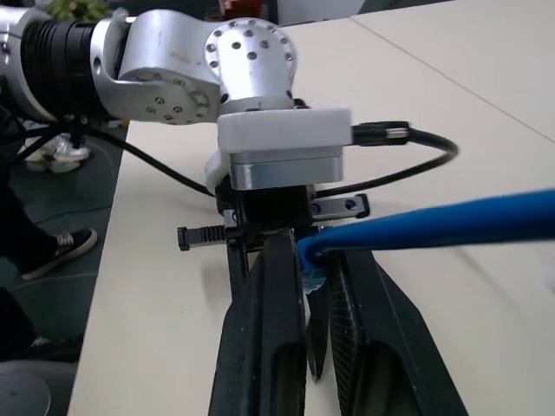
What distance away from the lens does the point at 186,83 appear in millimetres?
195

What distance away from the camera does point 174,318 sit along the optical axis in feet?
0.696

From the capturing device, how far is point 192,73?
19.2cm

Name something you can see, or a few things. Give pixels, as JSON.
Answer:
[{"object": "blue cable", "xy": [434, 224]}]

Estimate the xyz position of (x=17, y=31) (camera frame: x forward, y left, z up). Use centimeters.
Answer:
(20.2, 15.3, 10.6)

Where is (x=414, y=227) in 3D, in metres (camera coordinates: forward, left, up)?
(0.055, -0.022, -0.003)

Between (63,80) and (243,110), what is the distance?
0.120 m

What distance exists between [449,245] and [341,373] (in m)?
0.037

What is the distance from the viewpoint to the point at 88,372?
0.627 feet

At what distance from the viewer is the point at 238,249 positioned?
6.86 inches

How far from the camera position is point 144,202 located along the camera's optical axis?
28.6cm

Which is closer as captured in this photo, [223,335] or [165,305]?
[223,335]

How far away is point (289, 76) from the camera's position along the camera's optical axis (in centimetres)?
20.4

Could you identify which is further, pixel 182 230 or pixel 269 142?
pixel 182 230

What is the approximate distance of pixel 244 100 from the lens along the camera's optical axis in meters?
0.186

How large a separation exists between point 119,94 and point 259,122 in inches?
4.85

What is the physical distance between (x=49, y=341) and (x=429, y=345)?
3.662ft

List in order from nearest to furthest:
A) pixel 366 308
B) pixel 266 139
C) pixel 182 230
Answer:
pixel 366 308
pixel 266 139
pixel 182 230
